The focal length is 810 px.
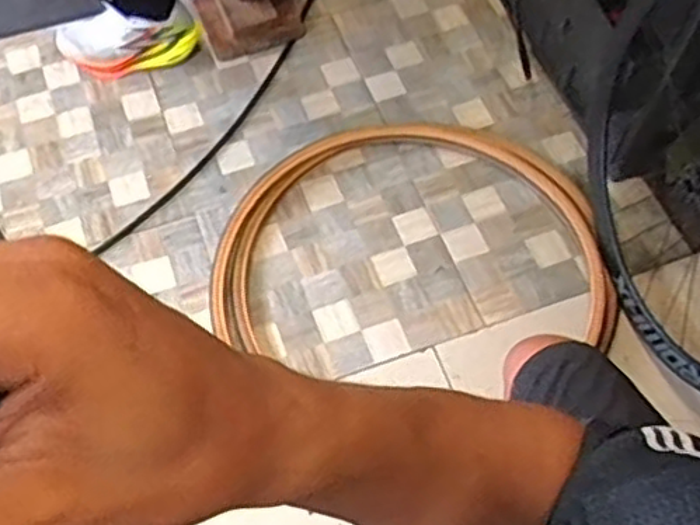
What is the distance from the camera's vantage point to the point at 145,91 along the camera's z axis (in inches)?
63.44

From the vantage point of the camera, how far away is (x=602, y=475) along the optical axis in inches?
14.11

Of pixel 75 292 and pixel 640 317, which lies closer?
pixel 75 292

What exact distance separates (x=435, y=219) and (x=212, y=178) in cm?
41.4

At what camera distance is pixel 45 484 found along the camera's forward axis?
0.625 feet

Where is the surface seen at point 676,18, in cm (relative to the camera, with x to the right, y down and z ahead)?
(45.9, -33.9, 114.0)

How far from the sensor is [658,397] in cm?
125.4

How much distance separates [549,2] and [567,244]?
0.43m

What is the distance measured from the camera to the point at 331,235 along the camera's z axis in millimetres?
1421

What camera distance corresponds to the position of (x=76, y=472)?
0.631 ft

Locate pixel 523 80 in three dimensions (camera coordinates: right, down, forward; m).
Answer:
(0.333, -0.345, 1.555)

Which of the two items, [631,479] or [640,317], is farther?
[640,317]

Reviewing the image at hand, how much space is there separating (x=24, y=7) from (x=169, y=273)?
0.70 m

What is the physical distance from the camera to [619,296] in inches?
50.96

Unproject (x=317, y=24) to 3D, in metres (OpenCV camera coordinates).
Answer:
(-0.065, -0.485, 1.693)

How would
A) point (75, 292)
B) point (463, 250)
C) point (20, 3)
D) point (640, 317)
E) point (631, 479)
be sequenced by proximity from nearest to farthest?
point (75, 292) → point (631, 479) → point (640, 317) → point (463, 250) → point (20, 3)

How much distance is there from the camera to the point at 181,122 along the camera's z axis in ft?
5.14

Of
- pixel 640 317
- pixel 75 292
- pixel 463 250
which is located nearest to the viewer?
pixel 75 292

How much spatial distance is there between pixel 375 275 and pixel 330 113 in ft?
1.22

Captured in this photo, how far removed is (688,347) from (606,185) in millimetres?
315

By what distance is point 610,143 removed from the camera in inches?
52.53

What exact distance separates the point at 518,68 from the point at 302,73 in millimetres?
424
